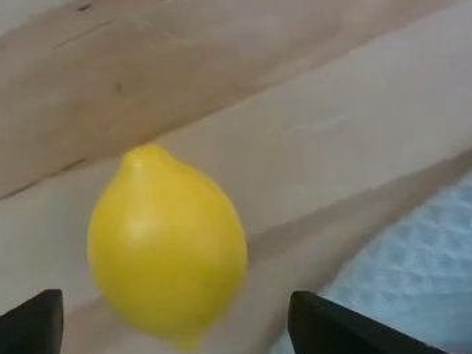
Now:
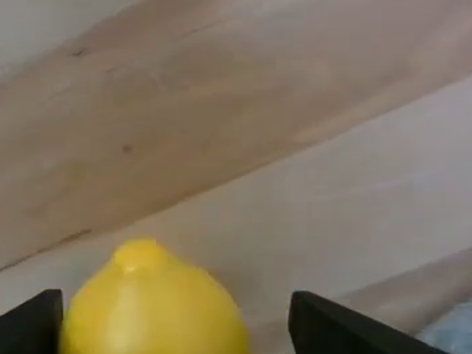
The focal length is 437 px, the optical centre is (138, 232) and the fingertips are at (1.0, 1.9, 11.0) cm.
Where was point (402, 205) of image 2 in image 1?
[344, 139]
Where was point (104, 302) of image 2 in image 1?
[121, 198]
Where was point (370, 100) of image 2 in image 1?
[311, 52]
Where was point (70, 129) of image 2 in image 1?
[74, 71]
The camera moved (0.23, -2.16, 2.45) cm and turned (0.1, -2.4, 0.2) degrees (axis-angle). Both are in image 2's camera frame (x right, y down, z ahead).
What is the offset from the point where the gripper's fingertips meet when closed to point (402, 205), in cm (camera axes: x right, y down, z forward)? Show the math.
Match in image 1: (344, 139)
Lens distortion: small
Corrected for the turn = (344, 139) rotated by (-0.1, 2.4, -0.2) degrees = (366, 137)
Shift in y = 137 − 205 = -68 px
Pixels from centre = 137 − 232 = -95 px
Depth = (focal length × move down − pixels from centre × move ahead) / shift = (437 × (-2.16) − (-95) × 2.45) / (-68) = (-943.92 − (-232.75)) / (-68) = -711.17 / (-68) = 10.5 cm
Right of the camera = (x − centre x) × depth / focal length = (402 − 138) × 10.5 / 437 = 6.3 cm
Down from the camera = (y − centre y) × depth / focal length = (205 − 232) × 10.5 / 437 = -0.6 cm
From the fingertips = (right, down, depth) − fingertips = (6.3, -0.6, 10.5) − (1.0, 1.9, 11.0) = (5.3, -2.5, -0.5) cm
Is that point where the fingertips would close? no
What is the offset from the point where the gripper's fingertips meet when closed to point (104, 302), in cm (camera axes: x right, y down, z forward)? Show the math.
Match in image 1: (121, 198)
Lens distortion: small
Corrected for the turn = (121, 198) rotated by (-0.1, 2.4, -0.2) degrees = (139, 199)
Shift in y = 199 − 302 = -103 px
Pixels from centre = 199 − 232 = -33 px
Depth = (focal length × move down − pixels from centre × move ahead) / shift = (437 × (-2.16) − (-33) × 2.45) / (-103) = (-943.92 − (-80.85)) / (-103) = -863.07 / (-103) = 8.4 cm
Right of the camera = (x − centre x) × depth / focal length = (104 − 138) × 8.4 / 437 = -0.7 cm
Down from the camera = (y − centre y) × depth / focal length = (302 − 232) × 8.4 / 437 = 1.3 cm
From the fingertips = (right, down, depth) − fingertips = (-0.7, 1.3, 8.4) − (1.0, 1.9, 11.0) = (-1.7, -0.6, -2.6) cm
Is that point where the fingertips would close? maybe
